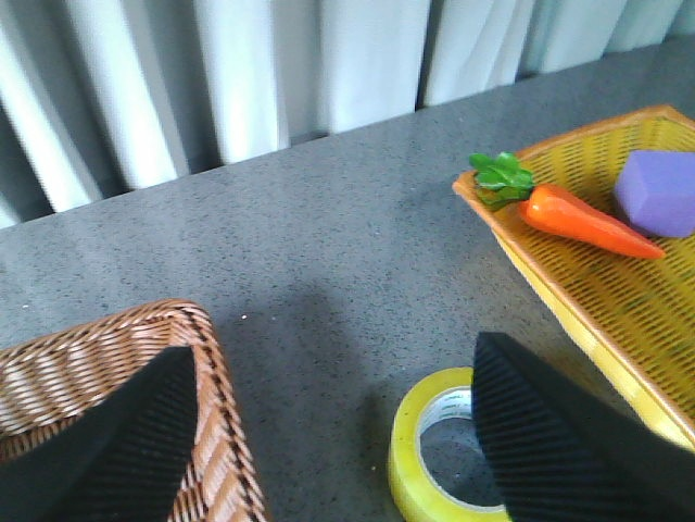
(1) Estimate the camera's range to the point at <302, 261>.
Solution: around 52.1 centimetres
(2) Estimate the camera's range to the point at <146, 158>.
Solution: around 56.5 centimetres
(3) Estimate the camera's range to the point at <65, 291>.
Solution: around 49.4 centimetres
